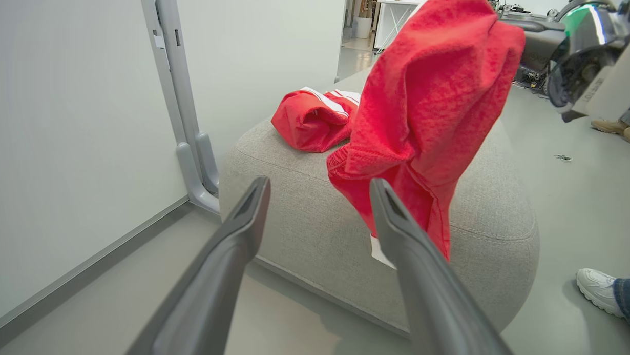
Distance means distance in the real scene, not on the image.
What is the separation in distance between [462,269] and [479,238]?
1.83 inches

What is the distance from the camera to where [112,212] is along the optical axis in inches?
21.52

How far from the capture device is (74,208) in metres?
0.47

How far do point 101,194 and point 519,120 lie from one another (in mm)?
2262

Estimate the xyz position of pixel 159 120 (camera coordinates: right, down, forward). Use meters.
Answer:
(-0.372, -0.136, 0.584)

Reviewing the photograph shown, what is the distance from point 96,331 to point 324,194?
544 mm

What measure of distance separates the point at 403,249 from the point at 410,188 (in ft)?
0.51

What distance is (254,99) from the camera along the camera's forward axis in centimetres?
87.3

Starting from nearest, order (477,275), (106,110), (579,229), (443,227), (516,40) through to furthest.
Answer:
1. (516,40)
2. (443,227)
3. (477,275)
4. (106,110)
5. (579,229)

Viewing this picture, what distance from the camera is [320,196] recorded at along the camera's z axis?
1.295 feet

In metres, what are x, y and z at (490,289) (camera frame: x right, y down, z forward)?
(0.235, 0.149, 0.330)

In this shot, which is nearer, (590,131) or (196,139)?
(196,139)

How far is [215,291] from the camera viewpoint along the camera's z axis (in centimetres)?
6.1

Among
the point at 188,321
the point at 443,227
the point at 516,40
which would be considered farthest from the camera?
the point at 443,227

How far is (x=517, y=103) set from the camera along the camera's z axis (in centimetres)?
206.0

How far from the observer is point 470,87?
15.4 centimetres

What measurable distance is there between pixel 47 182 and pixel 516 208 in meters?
0.78

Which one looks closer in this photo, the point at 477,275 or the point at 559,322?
the point at 477,275

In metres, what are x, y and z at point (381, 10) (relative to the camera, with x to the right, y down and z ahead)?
(0.942, -2.359, 3.423)

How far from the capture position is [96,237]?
1.735 feet

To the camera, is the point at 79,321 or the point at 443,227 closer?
the point at 443,227

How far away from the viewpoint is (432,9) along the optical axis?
0.15 meters

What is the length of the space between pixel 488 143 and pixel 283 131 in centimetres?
40.1
